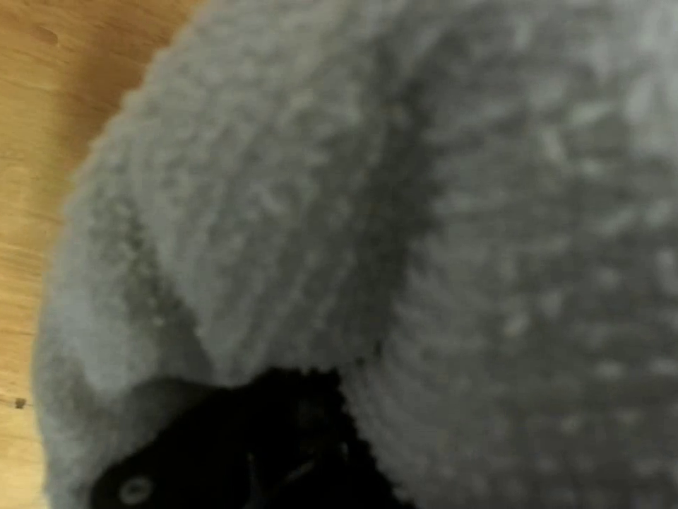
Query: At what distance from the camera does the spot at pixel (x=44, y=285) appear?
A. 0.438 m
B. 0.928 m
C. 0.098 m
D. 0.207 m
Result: D. 0.207 m
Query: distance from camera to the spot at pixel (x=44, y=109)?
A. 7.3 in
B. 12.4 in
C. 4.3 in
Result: A. 7.3 in
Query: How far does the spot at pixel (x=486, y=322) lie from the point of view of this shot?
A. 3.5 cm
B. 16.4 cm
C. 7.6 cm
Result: C. 7.6 cm
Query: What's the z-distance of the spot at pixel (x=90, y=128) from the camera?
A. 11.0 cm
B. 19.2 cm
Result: B. 19.2 cm
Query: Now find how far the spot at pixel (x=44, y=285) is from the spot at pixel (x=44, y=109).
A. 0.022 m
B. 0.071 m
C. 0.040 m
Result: B. 0.071 m
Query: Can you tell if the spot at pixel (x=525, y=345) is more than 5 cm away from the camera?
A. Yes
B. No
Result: A. Yes
